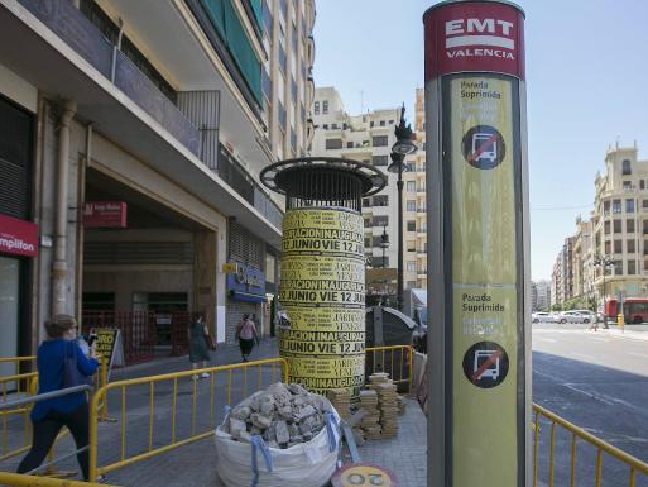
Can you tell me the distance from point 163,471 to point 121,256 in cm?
1839

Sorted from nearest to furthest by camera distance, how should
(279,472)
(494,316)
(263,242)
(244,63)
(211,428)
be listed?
1. (494,316)
2. (279,472)
3. (211,428)
4. (244,63)
5. (263,242)

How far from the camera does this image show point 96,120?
13.1 metres

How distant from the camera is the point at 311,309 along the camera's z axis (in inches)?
328

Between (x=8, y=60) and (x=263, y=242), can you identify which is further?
(x=263, y=242)

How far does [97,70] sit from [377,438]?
328 inches

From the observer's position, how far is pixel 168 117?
50.2ft

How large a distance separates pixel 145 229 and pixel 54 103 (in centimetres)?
1171

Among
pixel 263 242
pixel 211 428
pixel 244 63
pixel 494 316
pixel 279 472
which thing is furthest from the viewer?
pixel 263 242

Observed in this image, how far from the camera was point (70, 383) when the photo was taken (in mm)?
5158

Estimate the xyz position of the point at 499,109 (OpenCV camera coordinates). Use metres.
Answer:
(1.04, -0.79, 3.65)

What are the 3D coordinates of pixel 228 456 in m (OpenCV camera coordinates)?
(-0.86, 1.91, 5.50)

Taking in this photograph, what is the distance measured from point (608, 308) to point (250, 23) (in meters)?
65.2

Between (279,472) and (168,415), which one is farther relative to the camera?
(168,415)

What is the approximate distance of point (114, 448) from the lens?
285 inches

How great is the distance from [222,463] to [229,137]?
22.4 meters

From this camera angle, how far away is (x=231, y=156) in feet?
79.9

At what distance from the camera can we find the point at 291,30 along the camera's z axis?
39588mm

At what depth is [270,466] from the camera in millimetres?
5273

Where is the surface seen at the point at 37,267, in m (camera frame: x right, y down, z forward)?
(-5.41, 0.45, 11.47)

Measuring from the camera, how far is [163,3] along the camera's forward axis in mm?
15012

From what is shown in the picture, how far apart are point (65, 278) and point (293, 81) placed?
31274mm

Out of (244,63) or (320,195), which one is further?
(244,63)
